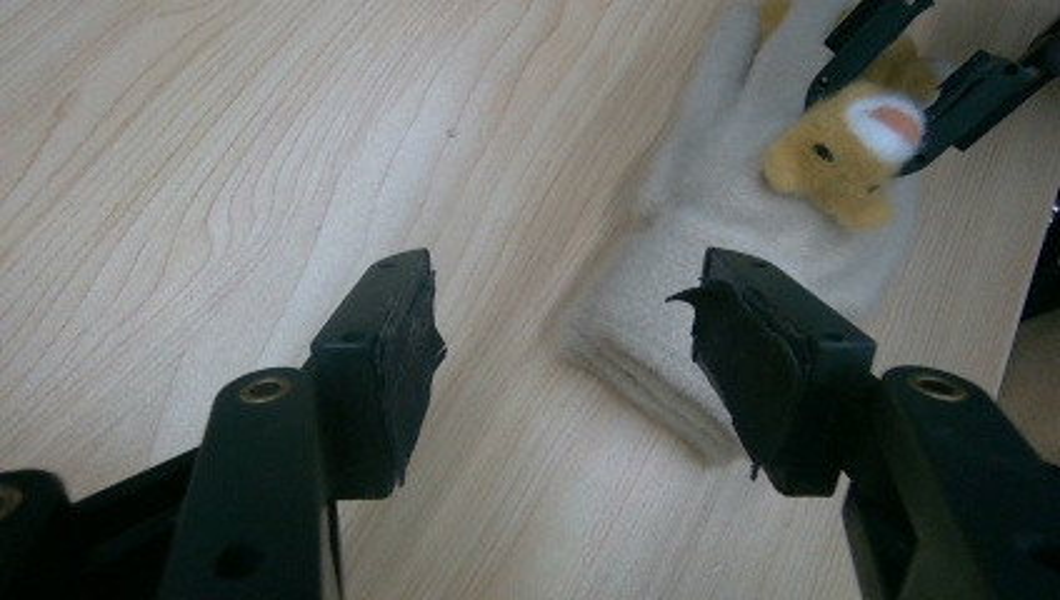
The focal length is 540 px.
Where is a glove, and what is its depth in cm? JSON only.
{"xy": [708, 206], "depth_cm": 17.0}
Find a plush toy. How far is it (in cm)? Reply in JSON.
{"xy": [836, 156], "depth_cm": 15.2}
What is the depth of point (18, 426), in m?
0.164
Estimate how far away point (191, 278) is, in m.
0.183
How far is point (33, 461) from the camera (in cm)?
16.1
